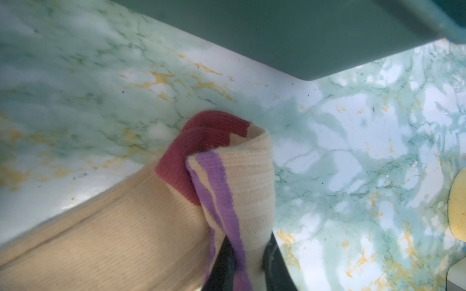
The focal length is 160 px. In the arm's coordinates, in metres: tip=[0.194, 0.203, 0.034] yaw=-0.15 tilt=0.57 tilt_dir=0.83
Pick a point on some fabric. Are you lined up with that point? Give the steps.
Fabric: at (139, 238)
Spot straight below the gripper: (243, 234)
Offset right in the picture ~ -0.057 m
Offset up in the picture ~ 0.000 m
Picture right, in the arm's axes = (cos(yaw), sin(yaw)) = (cos(-0.15), sin(-0.15)) = (0.989, -0.149)
Picture up, in the arm's axes = (-sin(yaw), cos(yaw)) = (0.149, 0.989)
Move = offset right * picture right + offset up * picture up = -0.057 * (0.989, -0.149) + 0.000 * (0.149, 0.989) = (-0.056, 0.008) m
New position = tip + move = (0.194, 0.203) + (-0.056, 0.008) = (0.138, 0.211) m
Distance to move = sqrt((-0.056)**2 + 0.008**2) = 0.057 m
Lined up (within 0.02 m)? 0.057 >= 0.02, so no
